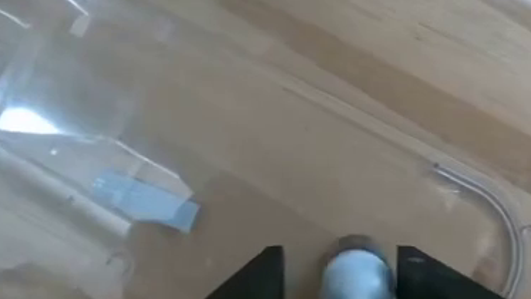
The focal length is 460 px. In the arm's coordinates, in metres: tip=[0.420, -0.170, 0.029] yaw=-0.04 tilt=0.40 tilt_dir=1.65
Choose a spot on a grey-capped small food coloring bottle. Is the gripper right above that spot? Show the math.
Grey-capped small food coloring bottle: at (356, 282)
Spot straight below the gripper: (342, 252)
Gap right in the picture ~ 0.004 m
Gap up in the picture ~ -0.008 m
Picture right, in the arm's axes = (cos(yaw), sin(yaw)) = (cos(-0.04), sin(-0.04)) = (0.999, -0.040)
Picture up, in the arm's axes = (-sin(yaw), cos(yaw)) = (0.040, 0.999)
Move = gap right * picture right + gap up * picture up = 0.004 * (0.999, -0.040) + (-0.008) * (0.040, 0.999) = (0.004, -0.008) m
New position = tip + move = (0.420, -0.170) + (0.004, -0.008) = (0.424, -0.178) m
Distance to move = sqrt(0.004**2 + (-0.008)**2) = 0.009 m
Lined up (within 0.02 m)? 0.009 < 0.02, so yes
